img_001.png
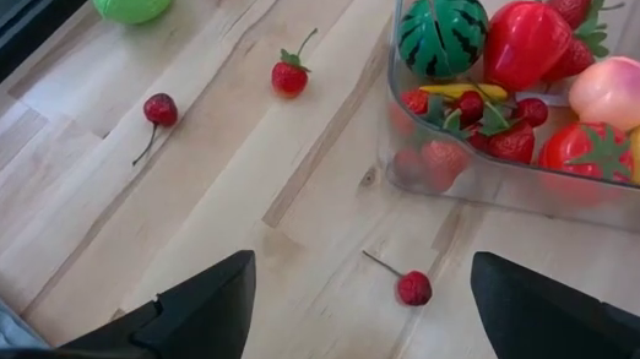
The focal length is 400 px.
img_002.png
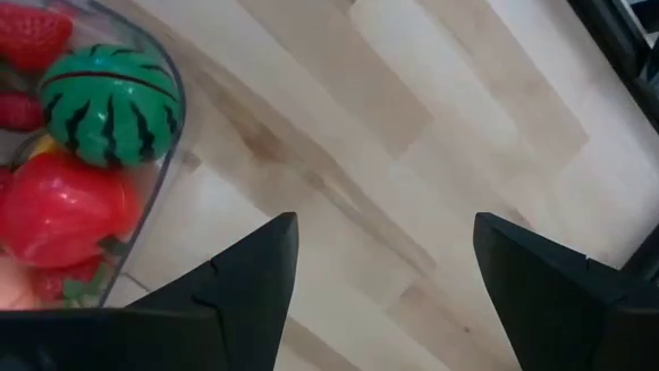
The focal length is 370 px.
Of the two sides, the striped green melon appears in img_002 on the left.
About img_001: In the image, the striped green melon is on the right.
